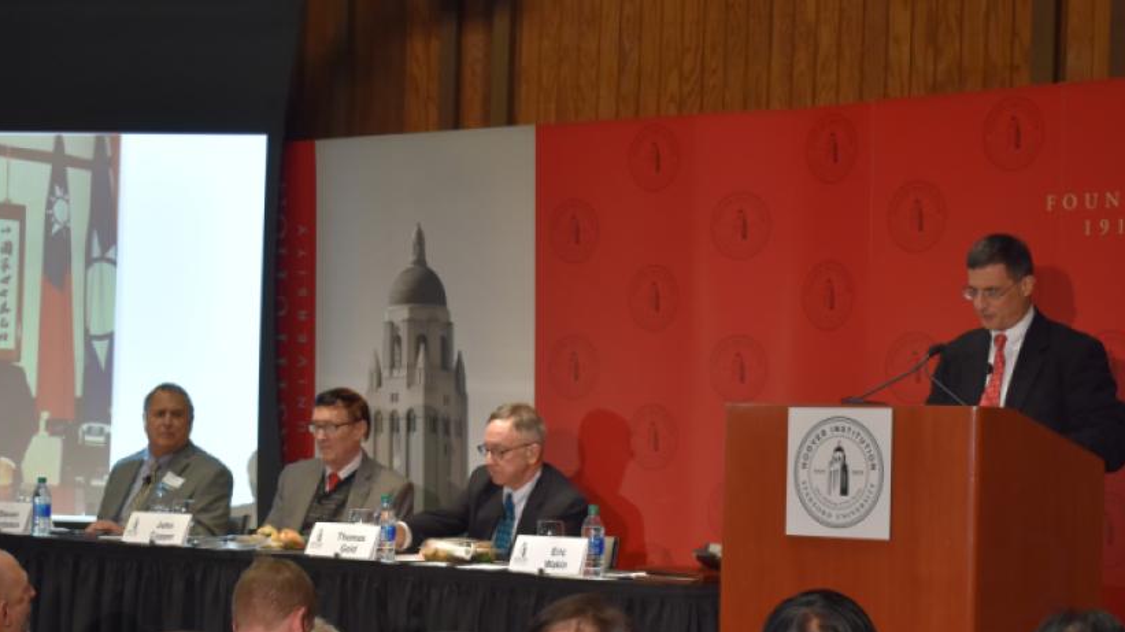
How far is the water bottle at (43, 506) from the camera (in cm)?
610.5
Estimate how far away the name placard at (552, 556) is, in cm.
475.8
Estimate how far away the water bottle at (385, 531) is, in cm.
525.4
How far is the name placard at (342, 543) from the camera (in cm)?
528.9
